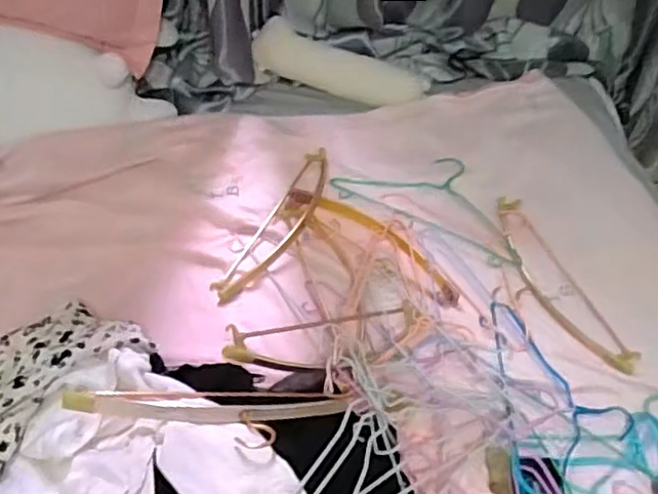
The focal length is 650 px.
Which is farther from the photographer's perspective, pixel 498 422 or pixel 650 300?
pixel 650 300

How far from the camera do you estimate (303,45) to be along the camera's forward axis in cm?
135.8

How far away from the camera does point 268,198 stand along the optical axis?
119.9 centimetres

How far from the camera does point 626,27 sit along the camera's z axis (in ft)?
4.713

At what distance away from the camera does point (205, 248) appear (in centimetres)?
110.1

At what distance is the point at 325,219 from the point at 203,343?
0.307 m

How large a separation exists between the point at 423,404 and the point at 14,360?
55.6 centimetres

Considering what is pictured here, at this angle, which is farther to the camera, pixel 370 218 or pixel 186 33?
pixel 186 33

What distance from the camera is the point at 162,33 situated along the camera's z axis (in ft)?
4.136

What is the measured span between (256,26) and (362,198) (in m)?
0.430

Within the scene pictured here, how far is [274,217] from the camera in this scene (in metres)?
1.173

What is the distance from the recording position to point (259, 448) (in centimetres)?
73.3

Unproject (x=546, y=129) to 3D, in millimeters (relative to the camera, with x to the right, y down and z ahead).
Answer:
(421, -227, 1250)

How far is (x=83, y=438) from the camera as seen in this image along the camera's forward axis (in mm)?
756

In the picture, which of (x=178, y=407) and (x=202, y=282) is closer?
(x=178, y=407)

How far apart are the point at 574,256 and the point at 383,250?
1.072 feet

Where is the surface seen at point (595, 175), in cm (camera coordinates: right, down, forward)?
(47.7, -12.7, 115.6)

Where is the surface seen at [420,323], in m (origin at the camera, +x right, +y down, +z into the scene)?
(0.146, 0.121, 1.031)

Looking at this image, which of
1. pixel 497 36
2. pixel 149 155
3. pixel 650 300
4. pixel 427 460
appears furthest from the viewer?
pixel 497 36

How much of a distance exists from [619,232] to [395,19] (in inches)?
25.21

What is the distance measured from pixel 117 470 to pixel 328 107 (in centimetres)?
87.1

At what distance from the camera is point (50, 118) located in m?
1.162

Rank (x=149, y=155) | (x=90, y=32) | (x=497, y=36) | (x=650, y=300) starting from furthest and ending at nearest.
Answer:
(x=497, y=36) > (x=149, y=155) > (x=90, y=32) > (x=650, y=300)
